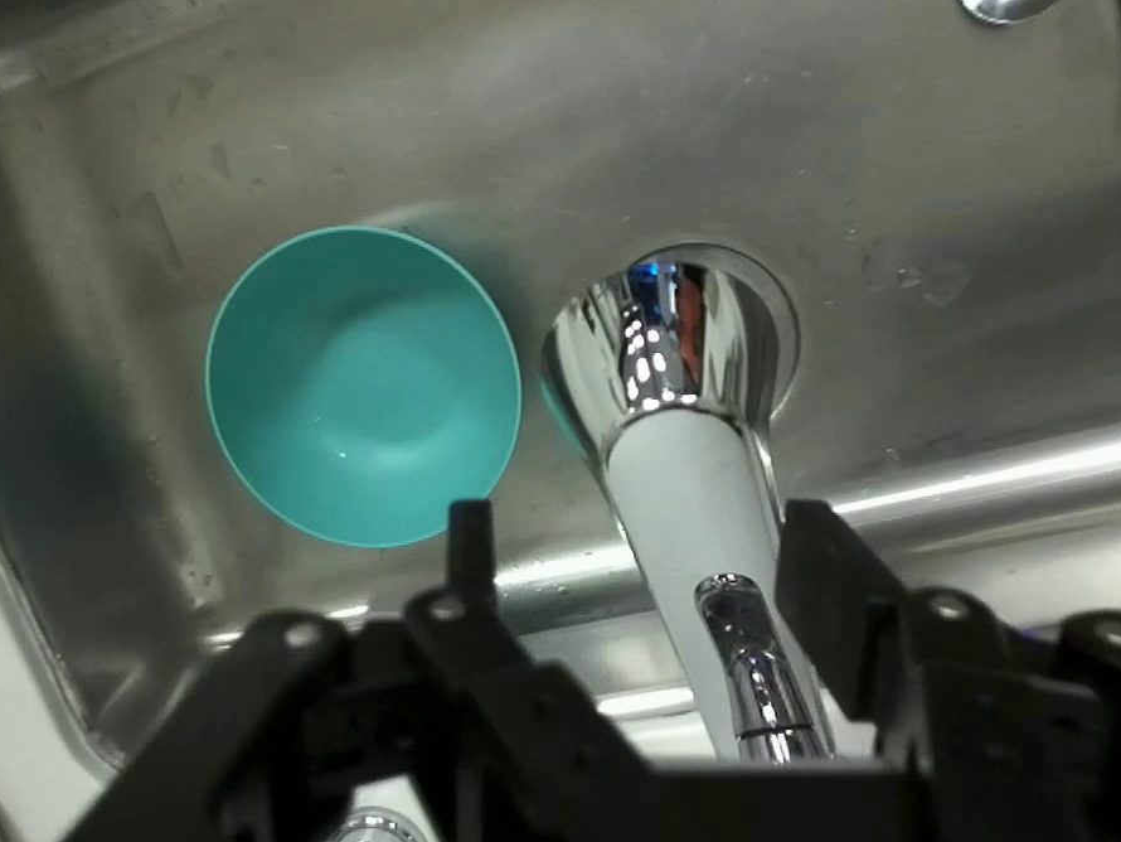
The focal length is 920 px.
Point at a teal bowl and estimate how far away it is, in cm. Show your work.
Location: (360, 353)
Edge pixels: (364, 227), (364, 546)
Apparent span = 546 - 227 = 319 px
Actual span ≈ 17.0 cm
Distance from the camera = focal length * actual span / apparent span = 920 * 17.0 / 319 = 49.0 cm
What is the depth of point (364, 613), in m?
0.57
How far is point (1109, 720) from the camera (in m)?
0.11
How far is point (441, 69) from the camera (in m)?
0.49
